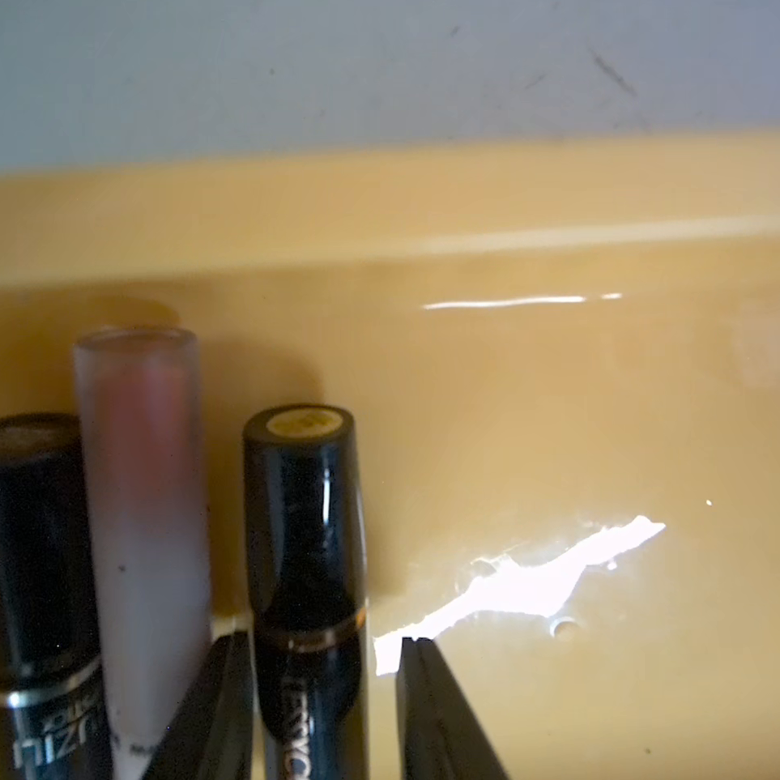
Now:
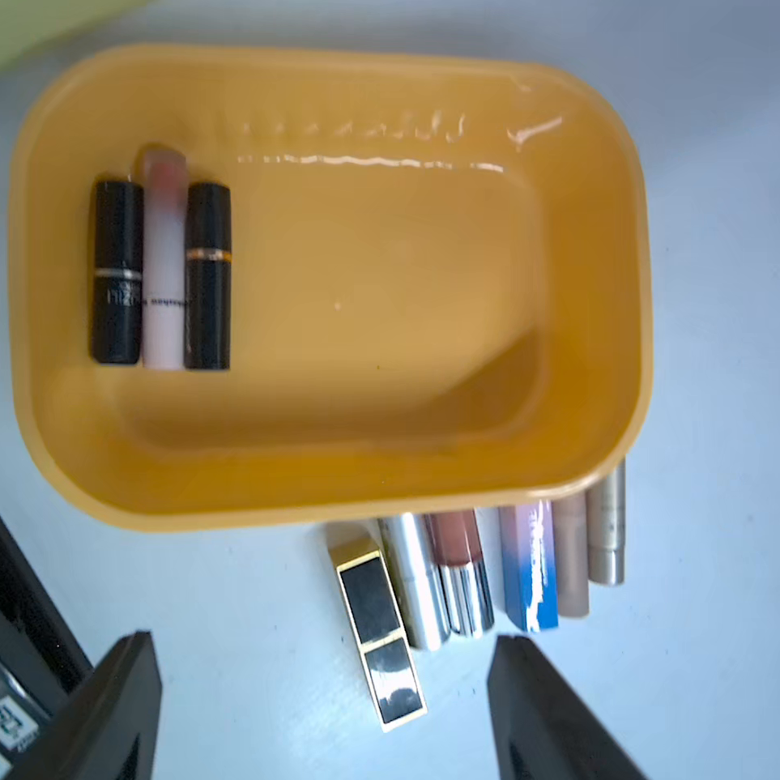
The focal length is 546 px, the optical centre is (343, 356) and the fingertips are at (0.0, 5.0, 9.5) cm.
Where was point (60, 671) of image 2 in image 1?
out of view
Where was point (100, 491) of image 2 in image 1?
out of view
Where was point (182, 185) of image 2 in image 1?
[190, 420]
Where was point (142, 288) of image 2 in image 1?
[106, 704]
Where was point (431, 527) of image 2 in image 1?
out of view
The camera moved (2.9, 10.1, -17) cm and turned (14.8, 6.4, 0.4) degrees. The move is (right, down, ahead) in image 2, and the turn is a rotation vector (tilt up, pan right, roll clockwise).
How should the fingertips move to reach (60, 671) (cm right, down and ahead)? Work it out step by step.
Match in image 1: out of view, so can't triangulate
Estimated depth ~ 23.4 cm
Right of the camera ~ -12.2 cm
Down from the camera ~ 12.7 cm
From the fingertips = (right, down, depth) - fingertips = (-12.2, 12.7, 23.4) - (0.0, 5.0, 9.5) = (-12.2, 7.7, 13.9) cm
Between the fingers? no
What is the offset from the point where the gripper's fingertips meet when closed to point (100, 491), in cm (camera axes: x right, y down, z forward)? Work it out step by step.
Match in image 1: out of view, so can't triangulate
Estimated depth ~ 19.5 cm
Right of the camera ~ -8.7 cm
Down from the camera ~ 4.5 cm
From the fingertips = (right, down, depth) - fingertips = (-8.7, 4.5, 19.5) - (0.0, 5.0, 9.5) = (-8.7, -0.5, 10.0) cm
Between the fingers? no
